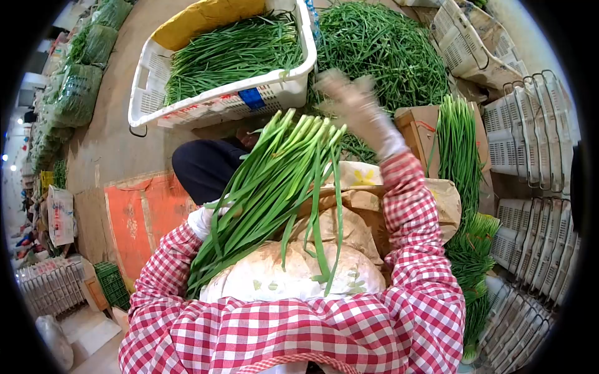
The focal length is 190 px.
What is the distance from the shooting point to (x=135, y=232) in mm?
920

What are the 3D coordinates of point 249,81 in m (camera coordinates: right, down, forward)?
(-0.112, -0.270, 0.417)

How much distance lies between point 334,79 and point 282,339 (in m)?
0.379

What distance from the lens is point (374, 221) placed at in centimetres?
39.3

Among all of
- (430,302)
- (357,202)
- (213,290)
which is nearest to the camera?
(430,302)

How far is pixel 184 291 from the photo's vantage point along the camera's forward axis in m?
0.274

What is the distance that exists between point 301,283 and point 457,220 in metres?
0.397

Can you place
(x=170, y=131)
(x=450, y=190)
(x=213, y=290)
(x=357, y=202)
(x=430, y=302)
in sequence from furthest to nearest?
(x=170, y=131) > (x=450, y=190) > (x=357, y=202) > (x=213, y=290) > (x=430, y=302)

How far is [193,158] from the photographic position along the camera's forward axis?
1.184ft

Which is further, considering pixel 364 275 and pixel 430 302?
pixel 364 275

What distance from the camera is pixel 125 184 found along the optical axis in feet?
2.987

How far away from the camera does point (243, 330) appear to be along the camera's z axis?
11.7 centimetres

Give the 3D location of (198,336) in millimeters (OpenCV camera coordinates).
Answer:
(-86, 132, 117)

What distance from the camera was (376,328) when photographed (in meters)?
0.111

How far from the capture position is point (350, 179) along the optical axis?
17.96 inches

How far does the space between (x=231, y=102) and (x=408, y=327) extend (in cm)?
66.9

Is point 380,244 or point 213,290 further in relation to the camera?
point 380,244

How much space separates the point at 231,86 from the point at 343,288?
493 mm

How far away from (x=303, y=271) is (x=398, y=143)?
0.786 ft

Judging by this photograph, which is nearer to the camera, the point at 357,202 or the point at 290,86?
the point at 357,202

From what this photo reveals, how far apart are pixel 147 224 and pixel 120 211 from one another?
36.2 cm

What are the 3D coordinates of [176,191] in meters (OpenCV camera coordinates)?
(-0.615, 0.012, 0.863)

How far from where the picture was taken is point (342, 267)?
0.211 metres
